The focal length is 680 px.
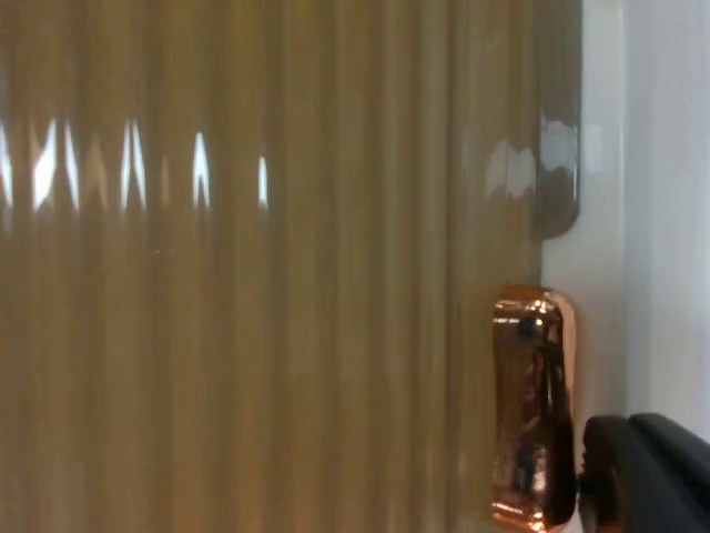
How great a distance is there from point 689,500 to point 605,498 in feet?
0.06

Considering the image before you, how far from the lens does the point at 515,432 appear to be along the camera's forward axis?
0.12m

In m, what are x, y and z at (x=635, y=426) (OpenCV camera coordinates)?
(0.045, 0.024, 0.112)

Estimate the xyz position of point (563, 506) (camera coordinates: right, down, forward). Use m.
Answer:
(0.036, 0.041, 0.123)

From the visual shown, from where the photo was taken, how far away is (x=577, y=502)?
0.399 ft

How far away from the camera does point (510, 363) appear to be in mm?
124

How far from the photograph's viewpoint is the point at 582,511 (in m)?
0.12

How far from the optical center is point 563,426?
0.12m

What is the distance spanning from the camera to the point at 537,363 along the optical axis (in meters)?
0.12

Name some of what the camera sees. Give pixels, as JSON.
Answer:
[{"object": "lid", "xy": [245, 279]}]

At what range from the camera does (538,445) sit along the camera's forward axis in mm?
123

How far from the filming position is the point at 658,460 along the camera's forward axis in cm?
9.9
